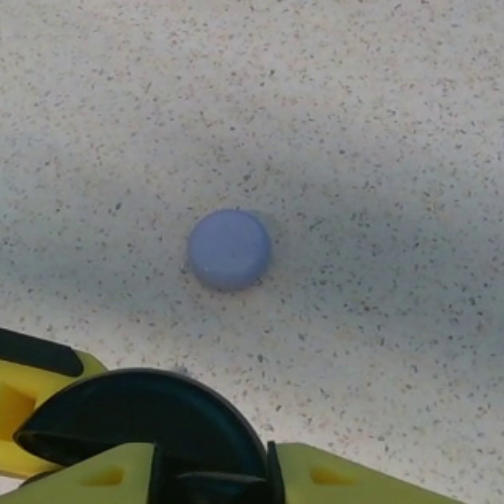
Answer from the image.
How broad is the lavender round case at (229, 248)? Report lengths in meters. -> Approximately 0.049 meters.
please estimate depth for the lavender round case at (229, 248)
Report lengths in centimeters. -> Approximately 36.9 centimeters.
